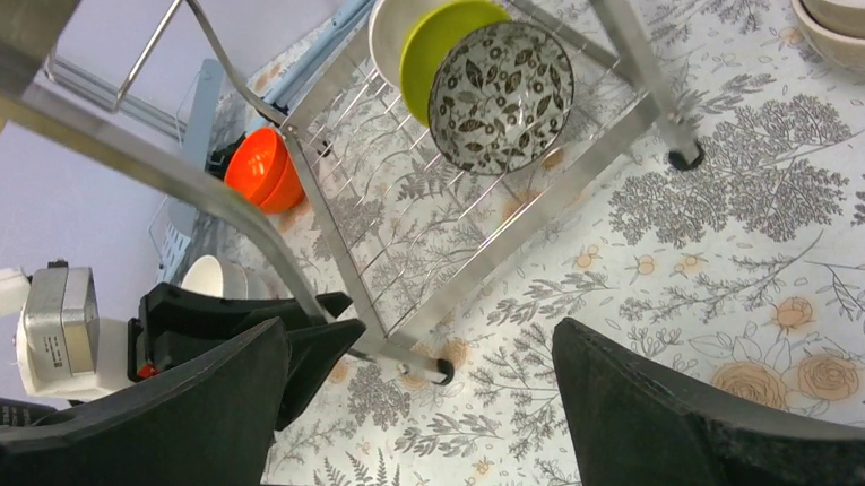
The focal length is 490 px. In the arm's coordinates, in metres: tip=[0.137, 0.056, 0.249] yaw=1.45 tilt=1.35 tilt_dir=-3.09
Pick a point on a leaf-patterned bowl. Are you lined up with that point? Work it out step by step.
Leaf-patterned bowl: at (502, 92)
Spot straight below the gripper: (647, 411)
Error right in the picture ≈ -0.046 m
Error up in the picture ≈ 0.247 m
Picture right, in the arm's axes = (cos(yaw), sin(yaw)) = (cos(1.45), sin(1.45)) = (0.121, 0.993)
Picture up, in the arm's axes = (-sin(yaw), cos(yaw)) = (-0.993, 0.121)
Move = error right × picture right + error up × picture up = -0.046 × (0.121, 0.993) + 0.247 × (-0.993, 0.121) = (-0.251, -0.016) m
Goal = tip + move = (0.137, 0.056) + (-0.251, -0.016) = (-0.114, 0.040) m
Distance to move = √((-0.251)² + (-0.016)²) = 0.252 m
Lined up (within 0.02 m)? 0.252 ≥ 0.02, so no
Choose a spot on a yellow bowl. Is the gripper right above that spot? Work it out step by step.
Yellow bowl: at (465, 14)
Spot straight below the gripper: (647, 411)
Error right in the picture ≈ -0.050 m
Error up in the picture ≈ 0.296 m
Picture right, in the arm's axes = (cos(yaw), sin(yaw)) = (cos(1.45), sin(1.45)) = (0.121, 0.993)
Picture up, in the arm's axes = (-sin(yaw), cos(yaw)) = (-0.993, 0.121)
Move = error right × picture right + error up × picture up = -0.050 × (0.121, 0.993) + 0.296 × (-0.993, 0.121) = (-0.300, -0.014) m
Goal = tip + move = (0.137, 0.056) + (-0.300, -0.014) = (-0.163, 0.042) m
Distance to move = √((-0.300)² + (-0.014)²) = 0.300 m
Lined up (within 0.02 m)? 0.300 ≥ 0.02, so no
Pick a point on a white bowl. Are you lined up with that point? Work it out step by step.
White bowl: at (851, 14)
Spot straight below the gripper: (647, 411)
Error right in the picture ≈ 0.157 m
Error up in the picture ≈ 0.178 m
Picture right, in the arm's axes = (cos(yaw), sin(yaw)) = (cos(1.45), sin(1.45)) = (0.121, 0.993)
Picture up, in the arm's axes = (-sin(yaw), cos(yaw)) = (-0.993, 0.121)
Move = error right × picture right + error up × picture up = 0.157 × (0.121, 0.993) + 0.178 × (-0.993, 0.121) = (-0.158, 0.177) m
Goal = tip + move = (0.137, 0.056) + (-0.158, 0.177) = (-0.021, 0.233) m
Distance to move = √((-0.158)² + 0.177²) = 0.237 m
Lined up (within 0.02 m)? 0.237 ≥ 0.02, so no
